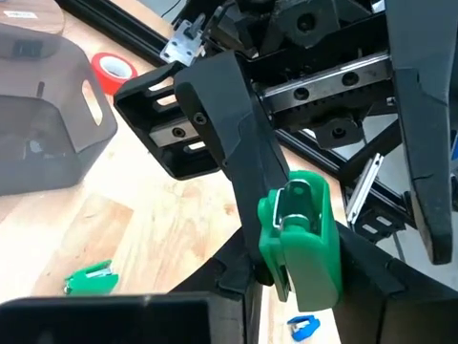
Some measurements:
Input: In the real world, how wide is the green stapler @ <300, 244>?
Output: 0.8 inches
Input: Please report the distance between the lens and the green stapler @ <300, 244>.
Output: 2.8 inches
